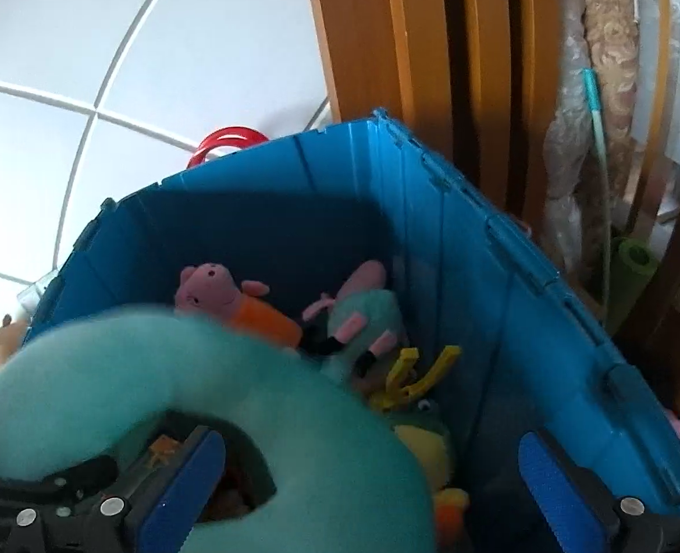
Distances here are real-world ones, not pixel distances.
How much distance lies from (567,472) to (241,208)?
483 mm

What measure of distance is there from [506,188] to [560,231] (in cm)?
24.2

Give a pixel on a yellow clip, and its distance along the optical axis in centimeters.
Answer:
(400,373), 30.2 centimeters

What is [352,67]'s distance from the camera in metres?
0.54

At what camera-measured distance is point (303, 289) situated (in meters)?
0.56

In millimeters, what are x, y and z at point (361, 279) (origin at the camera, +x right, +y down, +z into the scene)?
(31, 4, 519)

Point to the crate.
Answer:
(322, 189)

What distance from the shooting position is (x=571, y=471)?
2.64 inches

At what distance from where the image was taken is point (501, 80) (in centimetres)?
57.7

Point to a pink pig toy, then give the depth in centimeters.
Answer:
(212, 288), 43.2 centimeters

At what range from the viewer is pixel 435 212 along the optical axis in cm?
28.7

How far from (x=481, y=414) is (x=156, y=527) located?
0.821 feet

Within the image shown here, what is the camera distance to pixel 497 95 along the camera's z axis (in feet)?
1.96

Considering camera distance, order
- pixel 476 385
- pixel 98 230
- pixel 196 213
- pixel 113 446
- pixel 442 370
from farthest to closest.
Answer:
pixel 196 213, pixel 98 230, pixel 442 370, pixel 476 385, pixel 113 446

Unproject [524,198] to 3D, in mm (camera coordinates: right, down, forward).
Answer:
(438, -201, 771)

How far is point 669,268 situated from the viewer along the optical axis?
58.5 centimetres

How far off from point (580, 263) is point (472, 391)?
0.93m

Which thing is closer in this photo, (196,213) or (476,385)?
(476,385)

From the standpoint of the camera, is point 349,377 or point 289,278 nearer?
point 349,377

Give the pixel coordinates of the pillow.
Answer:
[293,451]

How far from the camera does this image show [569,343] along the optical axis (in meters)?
0.14
